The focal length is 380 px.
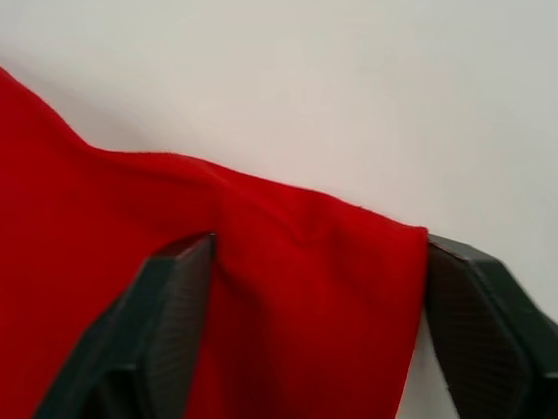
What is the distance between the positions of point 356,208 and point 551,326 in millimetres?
48

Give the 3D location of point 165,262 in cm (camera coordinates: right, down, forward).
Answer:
(-2.2, 1.0, 7.3)

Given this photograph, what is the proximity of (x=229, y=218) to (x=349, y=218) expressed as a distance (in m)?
0.03

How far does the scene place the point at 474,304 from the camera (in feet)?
0.22

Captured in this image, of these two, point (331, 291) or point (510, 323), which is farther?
point (331, 291)

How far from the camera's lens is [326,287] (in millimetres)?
90

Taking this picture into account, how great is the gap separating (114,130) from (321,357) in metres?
0.09

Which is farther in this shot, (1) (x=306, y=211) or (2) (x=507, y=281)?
(1) (x=306, y=211)

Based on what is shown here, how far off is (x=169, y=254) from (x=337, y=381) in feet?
0.15

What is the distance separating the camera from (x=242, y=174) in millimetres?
104

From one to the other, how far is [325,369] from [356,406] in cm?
1.0

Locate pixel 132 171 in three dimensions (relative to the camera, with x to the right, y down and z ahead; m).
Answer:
(-0.041, -0.011, 0.106)

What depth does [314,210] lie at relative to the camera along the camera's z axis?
0.10m

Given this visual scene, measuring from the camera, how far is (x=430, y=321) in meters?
0.09

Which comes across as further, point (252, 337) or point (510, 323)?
point (252, 337)

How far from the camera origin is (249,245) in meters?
0.09

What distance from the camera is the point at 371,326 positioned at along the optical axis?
0.09m

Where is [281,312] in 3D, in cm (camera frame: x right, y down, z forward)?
(0.1, 2.4, 8.7)

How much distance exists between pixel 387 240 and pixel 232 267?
38mm

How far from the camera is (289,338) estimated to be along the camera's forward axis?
85 mm

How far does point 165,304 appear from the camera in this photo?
0.07 m
